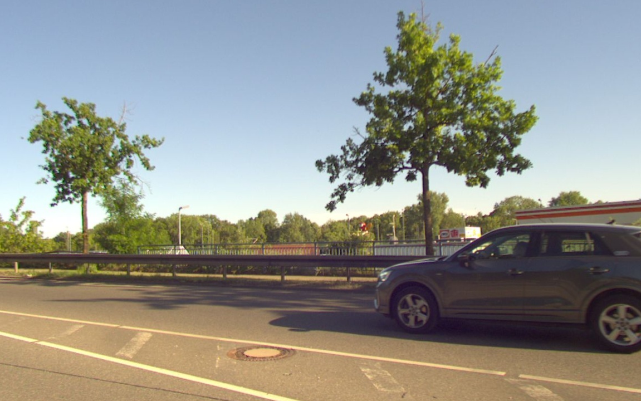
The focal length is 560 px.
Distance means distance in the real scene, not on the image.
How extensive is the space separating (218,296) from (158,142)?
10608 mm

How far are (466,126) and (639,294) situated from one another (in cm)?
754

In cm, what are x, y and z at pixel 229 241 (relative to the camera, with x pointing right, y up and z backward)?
(-358, -160, -2168)

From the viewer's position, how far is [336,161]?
14.5 meters

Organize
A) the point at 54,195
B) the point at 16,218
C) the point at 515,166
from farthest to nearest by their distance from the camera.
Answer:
the point at 16,218
the point at 54,195
the point at 515,166

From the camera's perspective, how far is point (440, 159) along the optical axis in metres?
13.4

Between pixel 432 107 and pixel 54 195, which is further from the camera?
pixel 54 195

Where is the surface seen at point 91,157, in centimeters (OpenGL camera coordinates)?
(-809, 147, -1939)

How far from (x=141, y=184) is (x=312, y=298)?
12.9 metres

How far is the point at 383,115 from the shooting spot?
14.1 meters

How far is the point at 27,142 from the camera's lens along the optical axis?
716 inches

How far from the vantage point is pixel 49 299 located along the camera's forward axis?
40.6ft

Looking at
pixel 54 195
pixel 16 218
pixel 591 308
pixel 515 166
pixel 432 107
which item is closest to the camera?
pixel 591 308

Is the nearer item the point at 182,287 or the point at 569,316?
the point at 569,316

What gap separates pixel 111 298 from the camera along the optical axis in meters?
12.6

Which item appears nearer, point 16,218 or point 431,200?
point 431,200

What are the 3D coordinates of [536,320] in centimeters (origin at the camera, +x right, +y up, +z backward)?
(274, -149, -710)

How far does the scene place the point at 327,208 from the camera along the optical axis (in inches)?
574

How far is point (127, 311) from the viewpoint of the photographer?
10551 millimetres

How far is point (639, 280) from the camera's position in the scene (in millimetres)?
6400

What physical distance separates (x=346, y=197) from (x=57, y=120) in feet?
36.4

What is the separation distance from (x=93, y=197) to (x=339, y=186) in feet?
43.4

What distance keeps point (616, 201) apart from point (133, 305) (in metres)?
17.9
